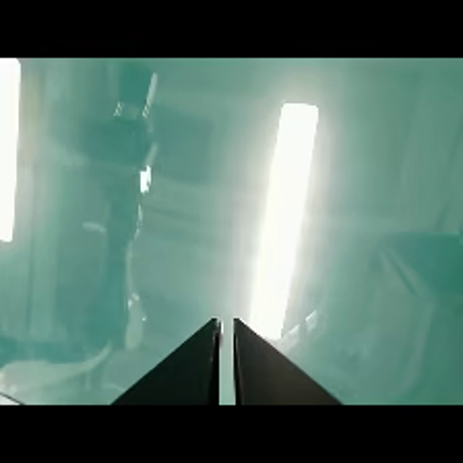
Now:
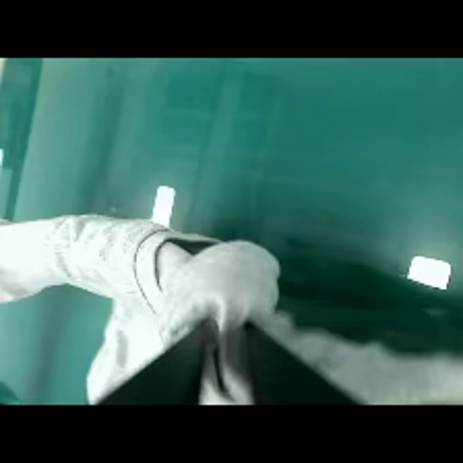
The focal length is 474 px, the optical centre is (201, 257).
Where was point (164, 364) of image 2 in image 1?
on the gripper
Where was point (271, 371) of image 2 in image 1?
on the gripper
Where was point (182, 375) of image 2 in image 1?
on the gripper
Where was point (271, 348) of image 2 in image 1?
on the gripper
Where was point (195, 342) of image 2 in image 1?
on the gripper
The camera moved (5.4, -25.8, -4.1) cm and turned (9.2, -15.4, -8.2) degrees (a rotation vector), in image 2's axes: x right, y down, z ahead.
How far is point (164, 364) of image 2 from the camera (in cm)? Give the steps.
Match in image 1: it moves with the camera, so can't triangulate
Estimated depth ≈ 12.5 cm
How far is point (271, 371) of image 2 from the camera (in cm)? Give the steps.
Match in image 1: it moves with the camera, so can't triangulate
Estimated depth ≈ 12.2 cm
